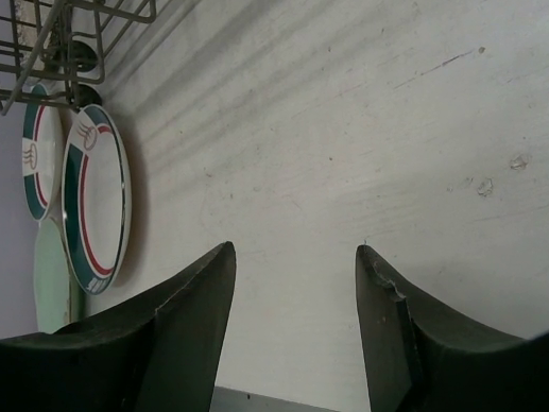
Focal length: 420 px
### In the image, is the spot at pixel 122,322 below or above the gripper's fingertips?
below

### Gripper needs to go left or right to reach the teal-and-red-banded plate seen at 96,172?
left

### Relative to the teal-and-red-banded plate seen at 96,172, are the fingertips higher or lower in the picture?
lower

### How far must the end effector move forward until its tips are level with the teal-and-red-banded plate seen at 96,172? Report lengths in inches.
9.9

